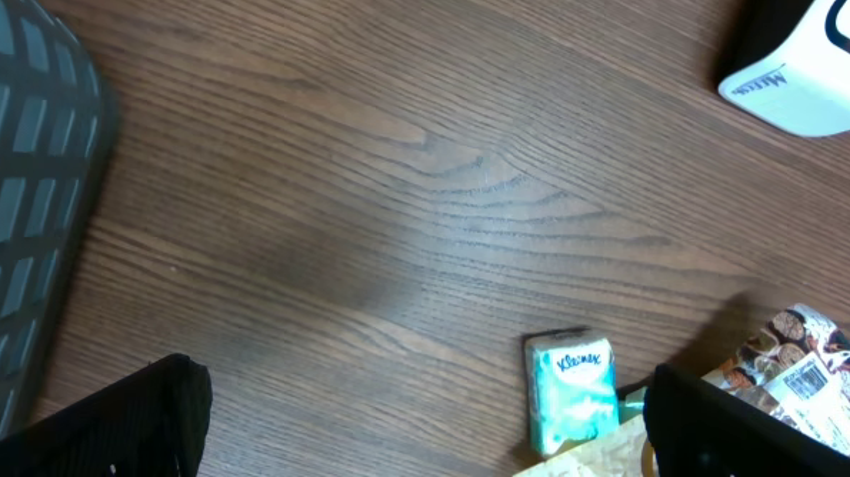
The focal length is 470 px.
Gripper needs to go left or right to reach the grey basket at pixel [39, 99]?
I'm going with left.

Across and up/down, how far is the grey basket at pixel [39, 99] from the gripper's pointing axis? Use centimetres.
Move 15.0 cm left and 3.6 cm up.

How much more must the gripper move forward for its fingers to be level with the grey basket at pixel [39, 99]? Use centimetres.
Roughly 11.2 cm.

